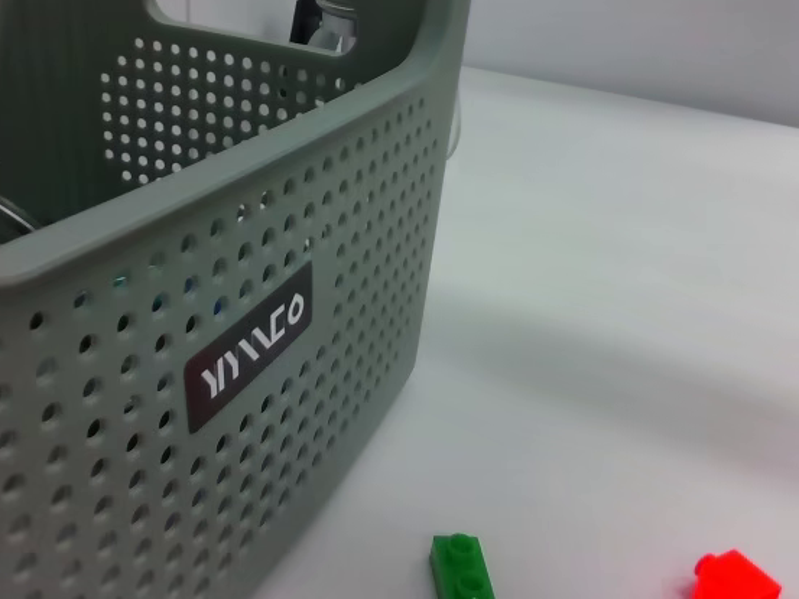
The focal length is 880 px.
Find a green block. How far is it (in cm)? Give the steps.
Position in the image: (460, 570)
Opposite edges: (434, 574), (484, 563)
Size in the image = √((484 - 434)² + (574 - 563)²) = 51 px
Physical size ≈ 1.7 cm
Distance = focal length × physical size / size in the image = 880 × 1.7 / 51 = 29.3 cm
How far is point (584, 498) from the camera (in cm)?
33.5
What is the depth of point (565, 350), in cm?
43.1
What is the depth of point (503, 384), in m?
0.401
